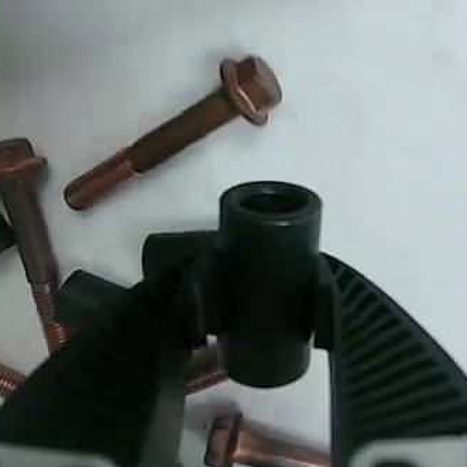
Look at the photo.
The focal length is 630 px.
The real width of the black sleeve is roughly 1.9 centimetres.
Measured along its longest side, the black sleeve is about 4.3 centimetres.
